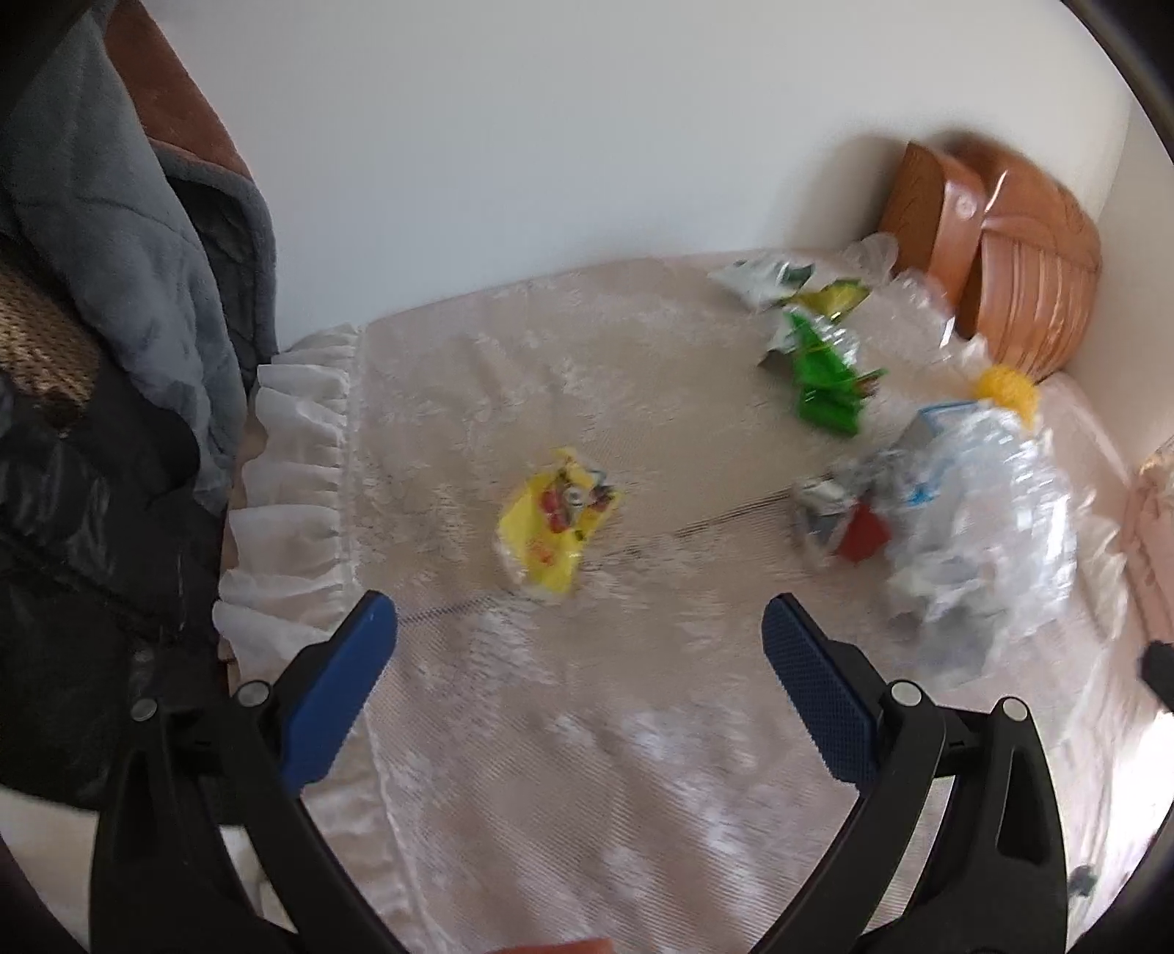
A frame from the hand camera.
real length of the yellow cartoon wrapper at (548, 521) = 0.070 meters
